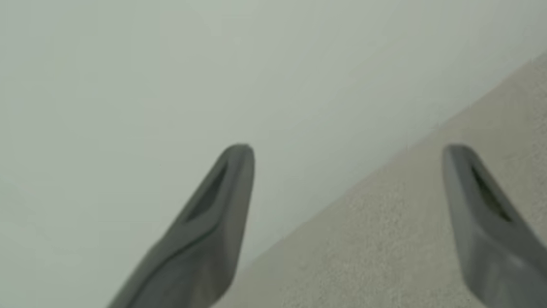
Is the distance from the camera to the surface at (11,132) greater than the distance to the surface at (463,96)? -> yes
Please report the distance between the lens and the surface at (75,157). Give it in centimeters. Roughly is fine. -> 80 cm
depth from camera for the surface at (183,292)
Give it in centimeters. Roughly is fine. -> 8 cm
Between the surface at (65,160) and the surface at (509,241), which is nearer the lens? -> the surface at (509,241)
